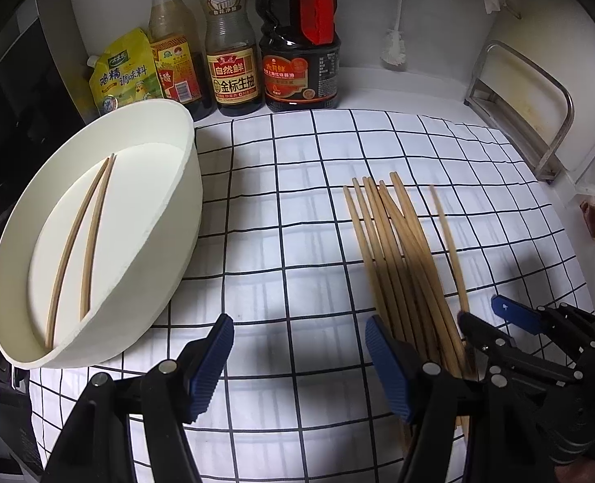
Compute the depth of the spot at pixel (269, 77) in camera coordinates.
0.262 meters
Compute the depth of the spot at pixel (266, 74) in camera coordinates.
0.261 meters
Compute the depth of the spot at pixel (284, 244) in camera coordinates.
0.200 meters
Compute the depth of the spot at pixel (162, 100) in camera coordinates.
0.197 meters
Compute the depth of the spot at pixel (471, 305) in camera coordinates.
0.166 meters
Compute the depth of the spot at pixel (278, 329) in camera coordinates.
0.165 meters
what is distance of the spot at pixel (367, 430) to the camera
0.125 meters
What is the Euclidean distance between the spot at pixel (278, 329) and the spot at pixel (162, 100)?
0.243 meters
